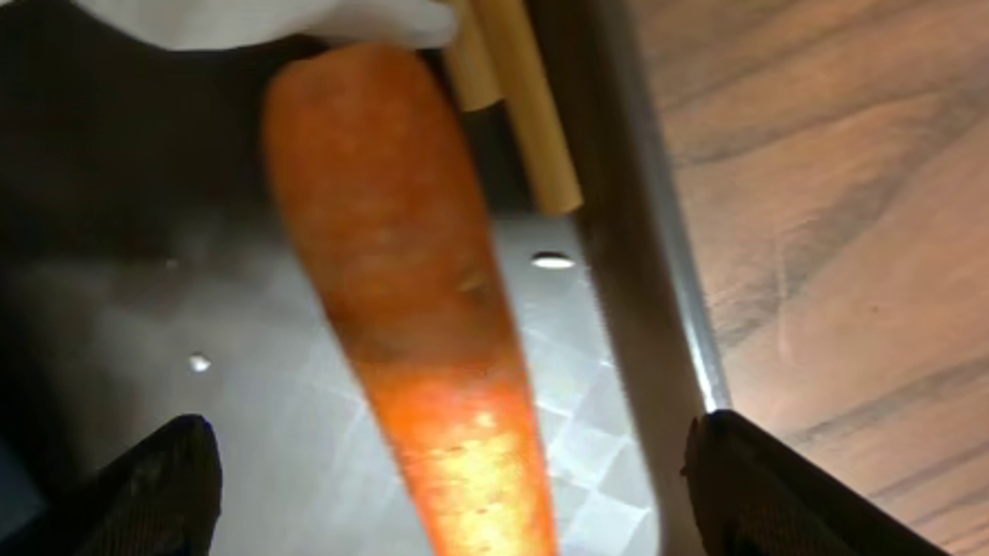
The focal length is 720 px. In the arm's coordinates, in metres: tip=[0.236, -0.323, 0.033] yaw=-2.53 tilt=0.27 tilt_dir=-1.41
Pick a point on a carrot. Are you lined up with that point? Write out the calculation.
Carrot: pixel (378, 201)
Spot straight below the gripper: (442, 413)
Error right in the picture ≈ -0.008 m
Error up in the picture ≈ 0.032 m
Picture right, in the arm's axes = (cos(yaw), sin(yaw)) = (cos(-2.53), sin(-2.53)) = (-0.819, -0.574)
Picture up, in the arm's axes = (-sin(yaw), cos(yaw)) = (0.574, -0.819)
Move = error right × picture right + error up × picture up = -0.008 × (-0.819, -0.574) + 0.032 × (0.574, -0.819) = (0.025, -0.022) m
New position = tip + move = (0.236, -0.323) + (0.025, -0.022) = (0.261, -0.345) m
Length of the move = √(0.025² + (-0.022)²) = 0.033 m
Lined up (within 0.02 m)? 0.033 ≥ 0.02, so no
